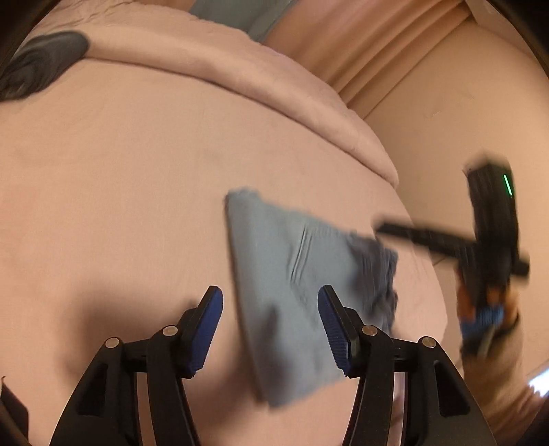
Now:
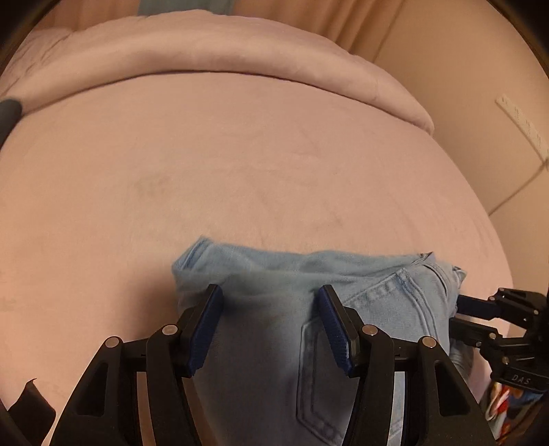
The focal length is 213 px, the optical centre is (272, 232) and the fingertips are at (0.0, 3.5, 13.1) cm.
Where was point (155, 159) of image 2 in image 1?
[212, 141]
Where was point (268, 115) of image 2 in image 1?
[277, 141]
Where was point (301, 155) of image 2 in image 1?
[292, 171]
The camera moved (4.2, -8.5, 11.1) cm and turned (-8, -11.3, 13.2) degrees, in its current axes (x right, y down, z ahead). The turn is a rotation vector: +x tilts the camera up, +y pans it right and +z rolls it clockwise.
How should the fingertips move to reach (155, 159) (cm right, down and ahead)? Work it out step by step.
Match in image 1: (212, 141)
Lens distortion: too large to triangulate
Estimated depth ≈ 16.1 cm
Right of the camera ≈ -10.4 cm
Down from the camera ≈ -6.5 cm
Offset = (right, down, depth) - fingertips = (-10.4, -6.5, 16.1) - (0.0, 3.5, 13.1) = (-10.4, -10.0, 3.0) cm
If I closed now, would that point be between the fingertips? no
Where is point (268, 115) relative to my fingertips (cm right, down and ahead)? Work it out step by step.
Match in image 1: (277, 141)
Lens distortion: large, but it mostly cancels out here
Without the rotation = (277, 141) rotated by (8, 11.3, -13.2) degrees = (295, 98)
Parallax in x = 295 - 268 = 27 px
Pixels from centre = 295 - 272 = 23 px
Depth = (focal length × move right - pixels from centre × move ahead) / parallax = (213 × 4.2 - 23 × 11.1) / 27 = (894.6 - 255.3) / 27 = 639.3 / 27 = 23.7 cm
Right of the camera ≈ -0.5 cm
Down from the camera ≈ -14.6 cm
Offset = (right, down, depth) - fingertips = (-0.5, -14.6, 23.7) - (0.0, 3.5, 13.1) = (-0.5, -18.1, 10.6) cm
If I closed now, would that point be between the fingertips? no
